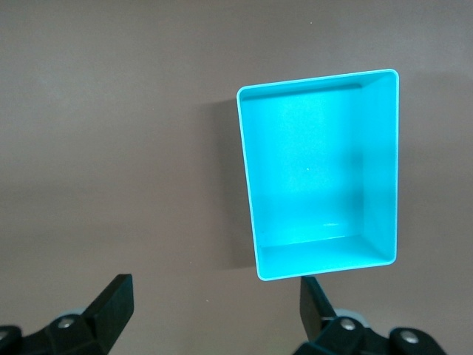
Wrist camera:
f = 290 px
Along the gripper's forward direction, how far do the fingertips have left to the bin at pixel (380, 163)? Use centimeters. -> around 32.9 cm
